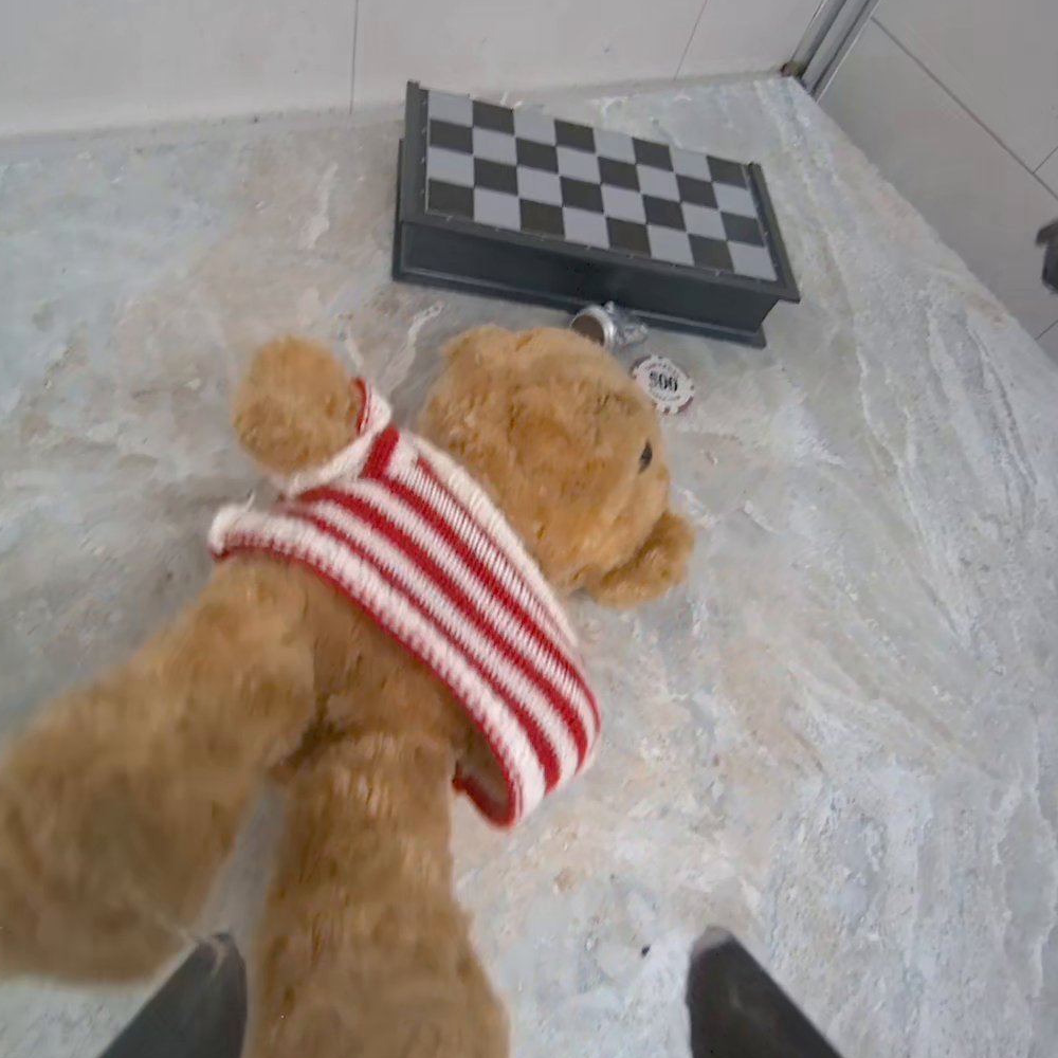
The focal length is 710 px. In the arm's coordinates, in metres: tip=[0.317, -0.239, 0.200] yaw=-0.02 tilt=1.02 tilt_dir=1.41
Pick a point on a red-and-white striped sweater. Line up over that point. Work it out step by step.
Red-and-white striped sweater: at (389, 517)
Where the gripper would land: (385, 990)
Gap right in the image ~ -0.003 m
Gap up in the image ~ 0.131 m
Image right, in the arm's axes = (cos(yaw), sin(yaw)) = (cos(-0.02), sin(-0.02)) = (1.000, -0.020)
Image up, in the arm's axes = (-sin(yaw), cos(yaw)) = (0.020, 1.000)
Move = gap right * image right + gap up * image up = -0.003 * (1.000, -0.020) + 0.131 * (0.020, 1.000) = (0.000, 0.131) m
Target = tip + move = (0.317, -0.239) + (0.000, 0.131) = (0.317, -0.108) m
Distance to move = sqrt(0.000**2 + 0.131**2) = 0.131 m
Lined up already (within 0.02 m)? 0.131 >= 0.02, so no
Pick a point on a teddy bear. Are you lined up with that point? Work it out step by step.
Teddy bear: at (368, 672)
Where the gripper would land: (385, 990)
Gap right in the image ~ -0.007 m
Gap up in the image ~ 0.082 m
Image right, in the arm's axes = (cos(yaw), sin(yaw)) = (cos(-0.02), sin(-0.02)) = (1.000, -0.020)
Image up, in the arm's axes = (-sin(yaw), cos(yaw)) = (0.020, 1.000)
Move = gap right * image right + gap up * image up = -0.007 * (1.000, -0.020) + 0.082 * (0.020, 1.000) = (-0.005, 0.082) m
Target = tip + move = (0.317, -0.239) + (-0.005, 0.082) = (0.312, -0.157) m
Distance to move = sqrt((-0.005)**2 + 0.082**2) = 0.082 m
Lined up (within 0.02 m)? 0.082 >= 0.02, so no
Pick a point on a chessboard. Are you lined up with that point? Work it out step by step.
Chessboard: at (566, 214)
Where the gripper would land: (385, 990)
Gap right in the image ~ 0.098 m
Gap up in the image ~ 0.380 m
Image right, in the arm's axes = (cos(yaw), sin(yaw)) = (cos(-0.02), sin(-0.02)) = (1.000, -0.020)
Image up, in the arm's axes = (-sin(yaw), cos(yaw)) = (0.020, 1.000)
Move = gap right * image right + gap up * image up = 0.098 * (1.000, -0.020) + 0.380 * (0.020, 1.000) = (0.106, 0.378) m
Target = tip + move = (0.317, -0.239) + (0.106, 0.378) = (0.423, 0.139) m
Distance to move = sqrt(0.106**2 + 0.378**2) = 0.393 m
Lined up (within 0.02 m)? 0.393 >= 0.02, so no
